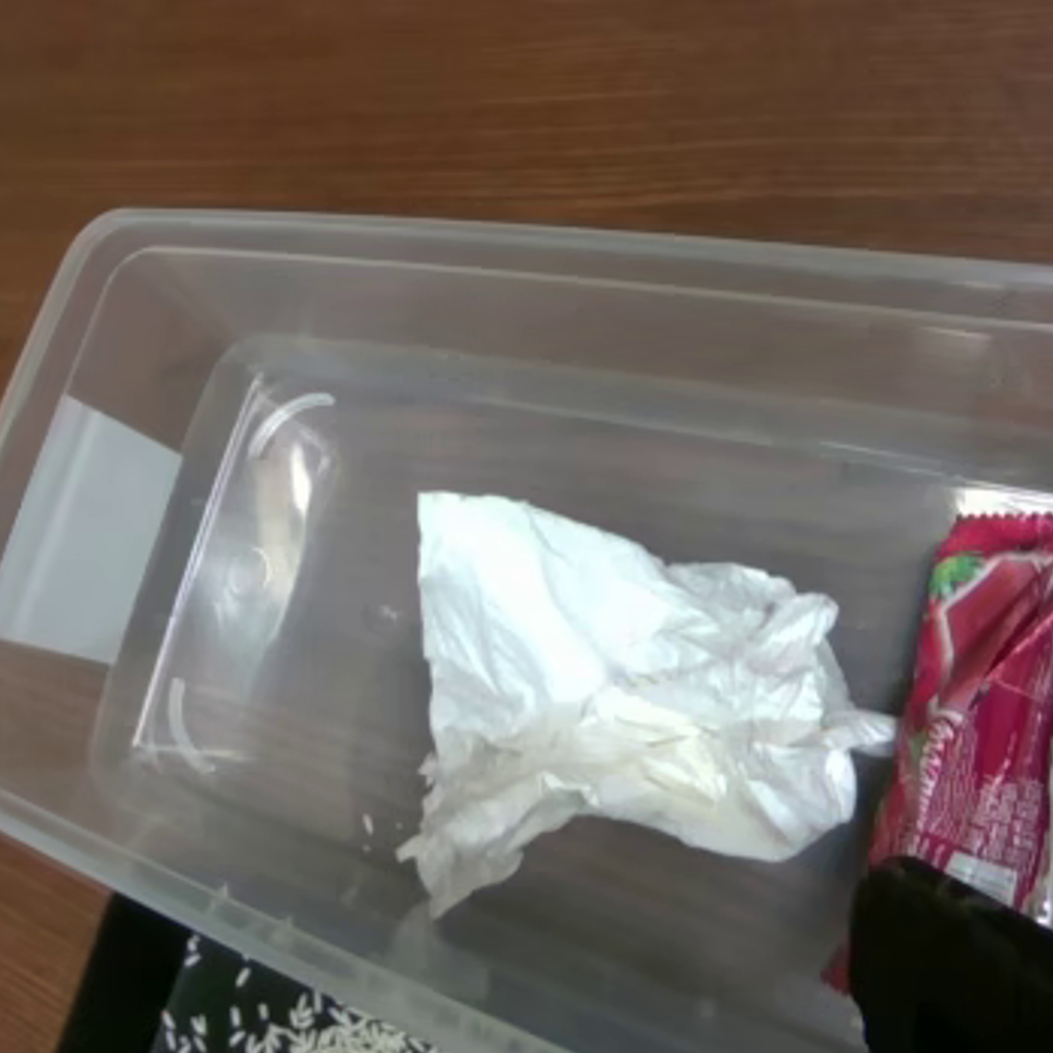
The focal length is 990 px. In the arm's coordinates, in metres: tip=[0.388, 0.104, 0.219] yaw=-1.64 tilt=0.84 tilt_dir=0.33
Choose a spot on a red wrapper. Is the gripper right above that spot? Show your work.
Red wrapper: at (1021, 570)
Spot straight below the gripper: (676, 868)
Offset right in the picture ≈ 0.096 m
Offset up in the picture ≈ 0.076 m
Picture right, in the arm's axes = (cos(yaw), sin(yaw)) = (cos(-1.64), sin(-1.64)) = (-0.069, -0.998)
Picture up, in the arm's axes = (-sin(yaw), cos(yaw)) = (0.998, -0.069)
Move = offset right × picture right + offset up × picture up = 0.096 × (-0.069, -0.998) + 0.076 × (0.998, -0.069) = (0.069, -0.101) m
Target = tip + move = (0.388, 0.104) + (0.069, -0.101) = (0.457, 0.003) m
Length of the move = √(0.069² + (-0.101)²) = 0.122 m
Lined up (within 0.02 m)? 0.122 ≥ 0.02, so no
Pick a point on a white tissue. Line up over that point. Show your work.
White tissue: at (642, 706)
Spot straight below the gripper: (676, 868)
Offset right in the picture ≈ -0.001 m
Offset up in the picture ≈ 0.043 m
Picture right, in the arm's axes = (cos(yaw), sin(yaw)) = (cos(-1.64), sin(-1.64)) = (-0.069, -0.998)
Picture up, in the arm's axes = (-sin(yaw), cos(yaw)) = (0.998, -0.069)
Move = offset right × picture right + offset up × picture up = -0.001 × (-0.069, -0.998) + 0.043 × (0.998, -0.069) = (0.043, -0.002) m
Target = tip + move = (0.388, 0.104) + (0.043, -0.002) = (0.431, 0.102) m
Length of the move = √(0.043² + (-0.002)²) = 0.043 m
Already lined up (within 0.02 m)? 0.043 ≥ 0.02, so no
